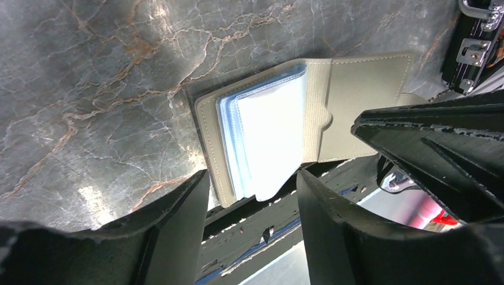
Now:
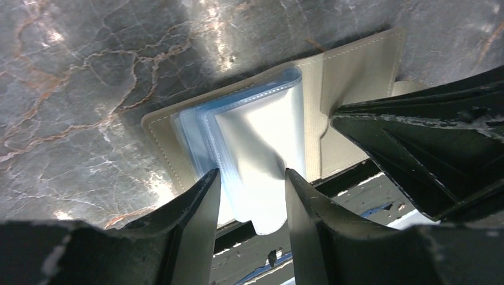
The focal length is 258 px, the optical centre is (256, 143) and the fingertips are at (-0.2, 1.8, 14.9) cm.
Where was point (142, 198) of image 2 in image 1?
[182, 166]
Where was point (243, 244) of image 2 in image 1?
[247, 220]
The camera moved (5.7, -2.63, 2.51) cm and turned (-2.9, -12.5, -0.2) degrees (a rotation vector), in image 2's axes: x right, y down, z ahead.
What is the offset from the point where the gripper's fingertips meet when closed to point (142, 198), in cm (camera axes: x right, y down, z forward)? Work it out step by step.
Match in image 1: (182, 166)
Lens distortion: small
Corrected for the turn = (182, 166) rotated by (2.9, 12.5, 0.2) degrees = (240, 152)
Shift in x = 240 - 142 = 98 px
Pixels from centre = 240 - 256 = -16 px
Depth = (focal length * move right - pixels from centre * move ahead) / shift = (258 * 5.7 - (-16) * 2.51) / 98 = (1470.6 - (-40.16)) / 98 = 1510.76 / 98 = 15.4 cm
Right of the camera = (x - centre x) * depth / focal length = (142 - 256) * 15.4 / 258 = -6.8 cm
Down from the camera = (y - centre y) * depth / focal length = (198 - 143) * 15.4 / 258 = 3.3 cm
Offset = (right, down, depth) - fingertips = (-6.8, 3.3, 15.4) - (-0.2, 1.8, 14.9) = (-6.6, 1.5, 0.5) cm
Between the fingers? no
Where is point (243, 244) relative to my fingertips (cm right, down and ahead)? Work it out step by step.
Match in image 1: (247, 220)
Lens distortion: small
Corrected for the turn = (247, 220) rotated by (2.9, 12.5, 0.2) degrees = (303, 207)
Shift in x = 303 - 243 = 60 px
Pixels from centre = 303 - 256 = 47 px
Depth = (focal length * move right - pixels from centre * move ahead) / shift = (258 * 5.7 - 47 * 2.51) / 60 = (1470.6 - 117.97) / 60 = 1352.63 / 60 = 22.5 cm
Right of the camera = (x - centre x) * depth / focal length = (243 - 256) * 22.5 / 258 = -1.1 cm
Down from the camera = (y - centre y) * depth / focal length = (244 - 143) * 22.5 / 258 = 8.8 cm
Offset = (right, down, depth) - fingertips = (-1.1, 8.8, 22.5) - (-0.2, 1.8, 14.9) = (-0.9, 7.0, 7.6) cm
Between the fingers? no
